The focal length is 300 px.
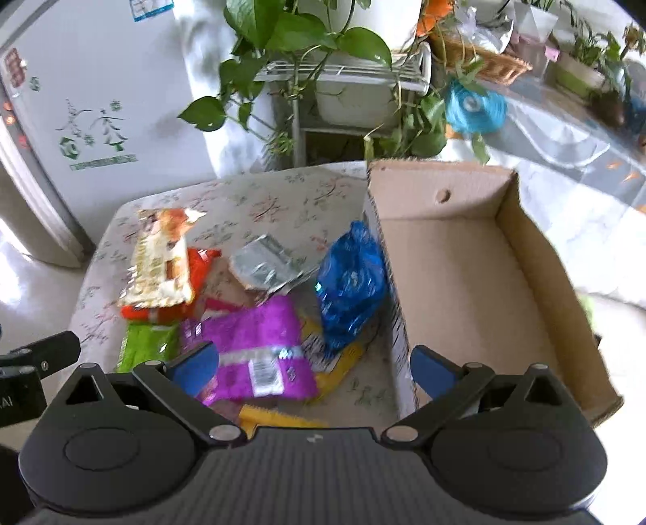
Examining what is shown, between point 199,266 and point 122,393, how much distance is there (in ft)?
0.801

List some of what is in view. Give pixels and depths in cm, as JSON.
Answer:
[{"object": "yellow packet", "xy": [282, 418], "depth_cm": 21.6}, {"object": "cardboard box", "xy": [537, 282], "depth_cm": 26.9}, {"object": "floral tablecloth", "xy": [282, 194], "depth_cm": 40.3}]

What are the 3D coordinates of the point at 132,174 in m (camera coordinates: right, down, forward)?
(-0.327, -0.184, 0.444)

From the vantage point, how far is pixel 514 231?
30.4 cm

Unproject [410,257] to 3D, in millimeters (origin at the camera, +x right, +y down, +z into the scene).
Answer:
(102, -21, 311)

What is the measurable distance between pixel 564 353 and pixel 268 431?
12.20 inches

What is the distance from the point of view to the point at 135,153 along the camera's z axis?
15.94 inches

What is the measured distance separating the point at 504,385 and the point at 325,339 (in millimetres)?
193

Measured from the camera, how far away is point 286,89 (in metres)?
0.324

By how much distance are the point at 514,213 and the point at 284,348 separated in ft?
1.006

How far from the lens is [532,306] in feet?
0.882

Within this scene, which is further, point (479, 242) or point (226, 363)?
point (479, 242)

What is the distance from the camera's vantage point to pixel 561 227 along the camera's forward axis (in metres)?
0.472

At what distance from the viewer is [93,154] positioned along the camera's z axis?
1.352 ft

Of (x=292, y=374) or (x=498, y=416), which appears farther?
(x=292, y=374)

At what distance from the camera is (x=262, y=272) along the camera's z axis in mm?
285

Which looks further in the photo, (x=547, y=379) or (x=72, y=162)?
(x=72, y=162)

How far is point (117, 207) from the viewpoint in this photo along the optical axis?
20.86 inches
